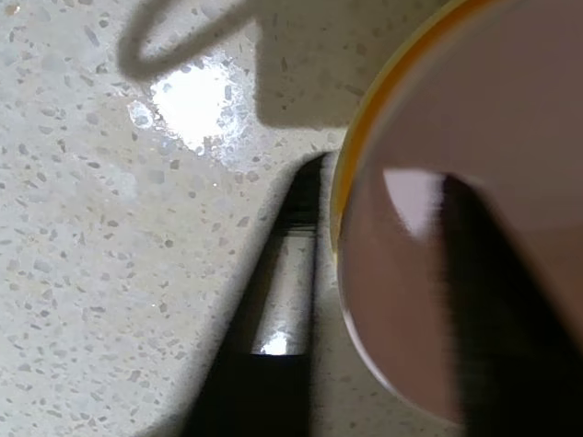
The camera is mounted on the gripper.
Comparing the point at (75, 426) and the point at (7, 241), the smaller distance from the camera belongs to the point at (7, 241).
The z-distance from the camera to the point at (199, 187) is 18.6 centimeters.
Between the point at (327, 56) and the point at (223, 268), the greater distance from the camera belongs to the point at (223, 268).
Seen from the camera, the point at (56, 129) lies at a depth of 18.0 centimeters.
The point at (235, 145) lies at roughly 18.0 centimeters from the camera.
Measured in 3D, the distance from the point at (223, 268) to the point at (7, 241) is 7.0 centimeters.
